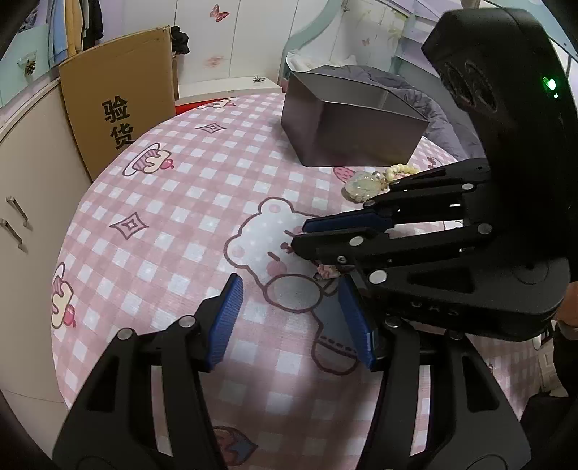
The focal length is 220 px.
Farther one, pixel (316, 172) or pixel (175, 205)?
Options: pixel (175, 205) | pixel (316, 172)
pixel (316, 172)
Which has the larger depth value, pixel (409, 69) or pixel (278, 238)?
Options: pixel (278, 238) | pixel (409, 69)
pixel (409, 69)
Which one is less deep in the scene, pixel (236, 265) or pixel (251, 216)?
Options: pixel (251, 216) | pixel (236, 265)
pixel (236, 265)
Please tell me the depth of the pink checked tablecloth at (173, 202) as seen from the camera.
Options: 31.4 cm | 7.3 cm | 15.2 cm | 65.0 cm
15.2 cm
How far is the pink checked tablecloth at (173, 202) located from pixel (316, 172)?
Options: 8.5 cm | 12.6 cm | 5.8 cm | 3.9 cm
12.6 cm
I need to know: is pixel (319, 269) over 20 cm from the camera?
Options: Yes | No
No
